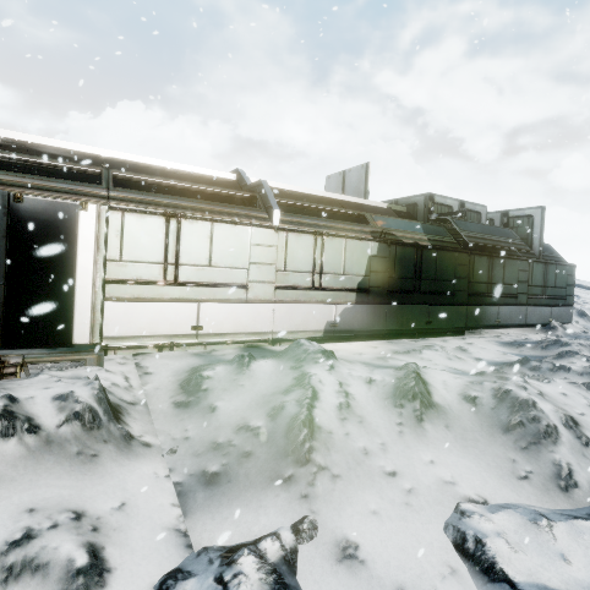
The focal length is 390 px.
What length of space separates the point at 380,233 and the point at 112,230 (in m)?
7.22

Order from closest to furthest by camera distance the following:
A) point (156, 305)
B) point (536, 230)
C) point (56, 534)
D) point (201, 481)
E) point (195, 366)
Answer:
point (56, 534)
point (201, 481)
point (195, 366)
point (156, 305)
point (536, 230)

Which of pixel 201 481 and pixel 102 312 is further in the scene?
pixel 102 312

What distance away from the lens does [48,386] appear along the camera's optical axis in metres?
5.18

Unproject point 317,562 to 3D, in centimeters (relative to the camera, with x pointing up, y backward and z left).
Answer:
(-247, -374, -22)

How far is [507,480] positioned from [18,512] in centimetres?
542

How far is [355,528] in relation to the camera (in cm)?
410

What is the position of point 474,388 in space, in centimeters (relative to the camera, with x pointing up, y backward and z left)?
(-165, -689, -320)

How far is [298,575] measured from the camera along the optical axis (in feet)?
11.8

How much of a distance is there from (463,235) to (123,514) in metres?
11.5

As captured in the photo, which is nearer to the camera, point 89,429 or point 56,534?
point 56,534

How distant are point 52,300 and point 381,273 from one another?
25.7 feet

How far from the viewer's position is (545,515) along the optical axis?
4432mm

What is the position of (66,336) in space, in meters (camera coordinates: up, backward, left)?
(-0.75, -7.63, 4.26)

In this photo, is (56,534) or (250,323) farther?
(250,323)

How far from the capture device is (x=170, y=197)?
8.78 meters

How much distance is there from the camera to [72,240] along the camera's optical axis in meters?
7.53

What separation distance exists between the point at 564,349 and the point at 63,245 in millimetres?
12472

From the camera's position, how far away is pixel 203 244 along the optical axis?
8.56m

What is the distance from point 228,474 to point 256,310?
15.9 feet

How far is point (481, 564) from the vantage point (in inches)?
148

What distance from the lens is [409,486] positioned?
474 centimetres

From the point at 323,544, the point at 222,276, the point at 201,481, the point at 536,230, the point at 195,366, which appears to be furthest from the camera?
the point at 536,230
